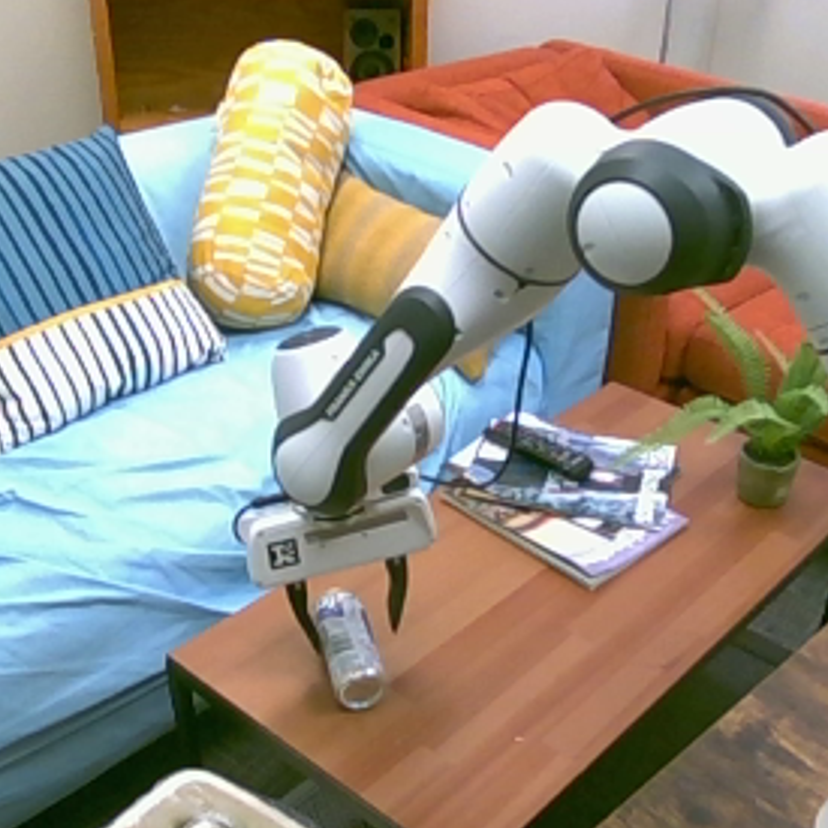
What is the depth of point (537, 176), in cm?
86.4
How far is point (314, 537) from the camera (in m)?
1.225
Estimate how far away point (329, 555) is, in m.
1.235
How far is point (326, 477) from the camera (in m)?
1.032
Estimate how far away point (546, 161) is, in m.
0.858
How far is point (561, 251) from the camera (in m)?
0.896
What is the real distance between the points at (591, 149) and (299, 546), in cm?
53.1
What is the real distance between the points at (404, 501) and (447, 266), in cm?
34.3
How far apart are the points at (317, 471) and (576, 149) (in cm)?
34.9
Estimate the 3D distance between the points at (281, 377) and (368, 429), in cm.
17.4
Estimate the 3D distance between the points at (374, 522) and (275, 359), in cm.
20.5
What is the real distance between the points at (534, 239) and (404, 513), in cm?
41.7
